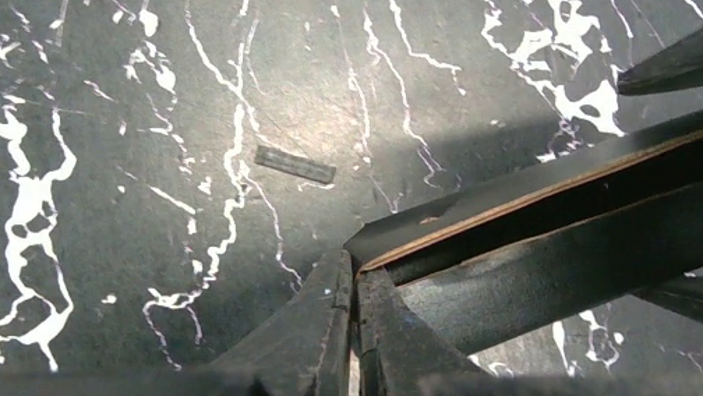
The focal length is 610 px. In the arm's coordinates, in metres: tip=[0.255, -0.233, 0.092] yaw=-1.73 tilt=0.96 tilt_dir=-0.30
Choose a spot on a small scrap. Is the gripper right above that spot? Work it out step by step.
Small scrap: at (272, 159)
Spot straight below the gripper: (314, 258)
Gap right in the picture ~ -0.016 m
Gap up in the picture ~ 0.037 m
Picture right, in the arm's axes = (cos(yaw), sin(yaw)) = (cos(-1.73), sin(-1.73)) = (-0.159, -0.987)
Picture up, in the arm's axes = (-sin(yaw), cos(yaw)) = (0.987, -0.159)
Move = gap right * picture right + gap up * picture up = -0.016 * (-0.159, -0.987) + 0.037 * (0.987, -0.159) = (0.039, 0.010) m
New position = tip + move = (0.255, -0.233) + (0.039, 0.010) = (0.294, -0.223) m
Distance to move = sqrt(0.039**2 + 0.010**2) = 0.040 m
Lined up (within 0.02 m)? 0.040 >= 0.02, so no
